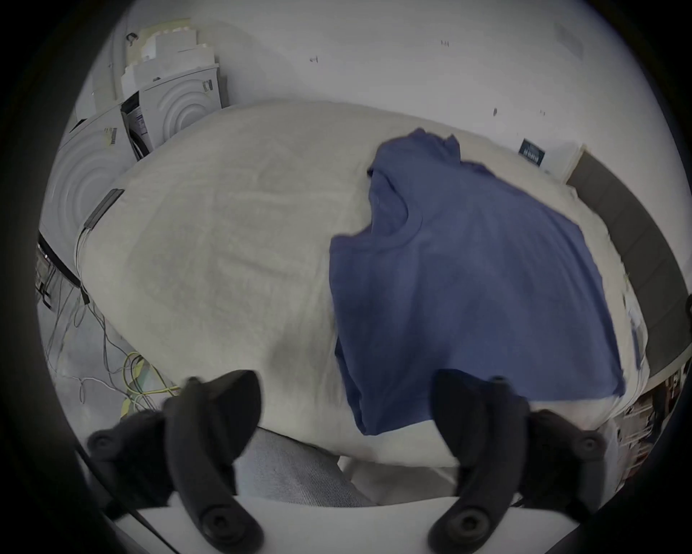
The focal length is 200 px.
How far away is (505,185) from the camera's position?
36.1 cm

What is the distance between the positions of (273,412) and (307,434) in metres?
0.031

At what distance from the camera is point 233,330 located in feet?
0.518

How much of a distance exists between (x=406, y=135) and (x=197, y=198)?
0.521 m

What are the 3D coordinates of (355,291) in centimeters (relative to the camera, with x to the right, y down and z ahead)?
(0.8, 1.3, 18.5)

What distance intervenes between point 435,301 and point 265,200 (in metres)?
0.247

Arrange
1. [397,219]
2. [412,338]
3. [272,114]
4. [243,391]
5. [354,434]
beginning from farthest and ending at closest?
[272,114], [397,219], [412,338], [354,434], [243,391]

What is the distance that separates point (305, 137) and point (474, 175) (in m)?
0.390

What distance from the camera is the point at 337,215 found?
0.797 ft

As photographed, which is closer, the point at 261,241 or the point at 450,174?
the point at 261,241

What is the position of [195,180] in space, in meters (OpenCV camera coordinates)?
(-0.290, -0.187, 0.292)

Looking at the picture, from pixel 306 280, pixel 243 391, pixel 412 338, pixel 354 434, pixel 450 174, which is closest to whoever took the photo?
pixel 243 391

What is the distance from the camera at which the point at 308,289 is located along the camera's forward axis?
185mm

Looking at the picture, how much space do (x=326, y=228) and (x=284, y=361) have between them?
0.490 ft

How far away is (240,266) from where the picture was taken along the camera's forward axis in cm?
19.3

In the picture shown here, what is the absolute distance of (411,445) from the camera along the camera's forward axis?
0.125 m

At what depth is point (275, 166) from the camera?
0.309 meters

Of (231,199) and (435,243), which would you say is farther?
(231,199)

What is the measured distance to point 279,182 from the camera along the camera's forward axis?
27.9 cm

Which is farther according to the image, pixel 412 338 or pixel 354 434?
pixel 412 338

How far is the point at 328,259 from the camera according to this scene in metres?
0.205

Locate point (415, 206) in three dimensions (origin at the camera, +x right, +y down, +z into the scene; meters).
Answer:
(0.094, -0.097, 0.259)

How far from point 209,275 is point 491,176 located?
579 mm
